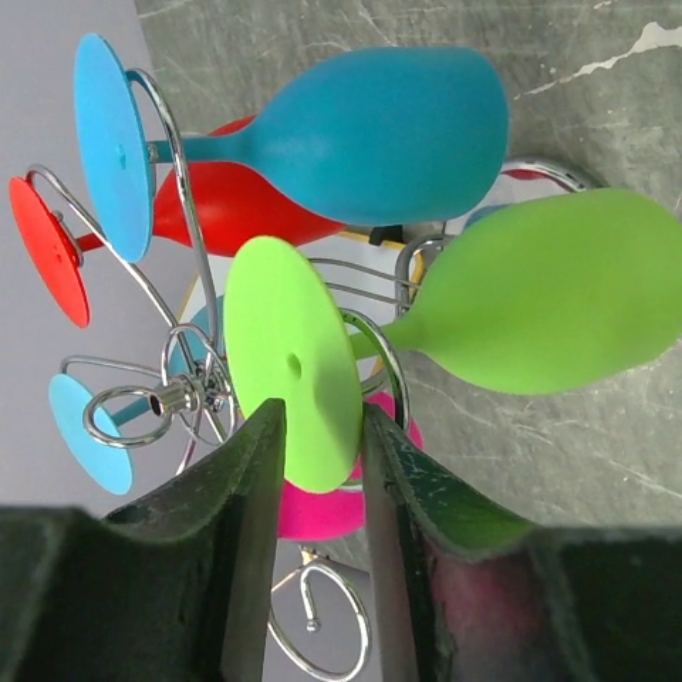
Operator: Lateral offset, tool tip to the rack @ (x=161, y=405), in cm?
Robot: 7.0 left
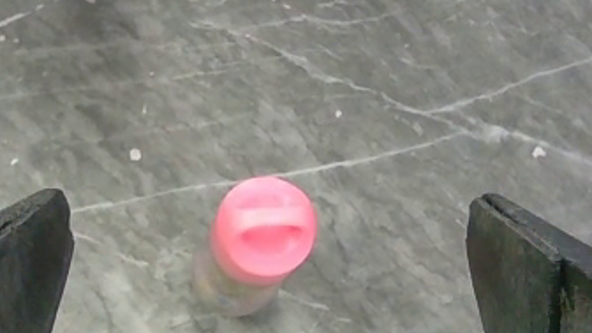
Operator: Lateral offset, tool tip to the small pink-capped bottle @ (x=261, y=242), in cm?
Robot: 1.0 left
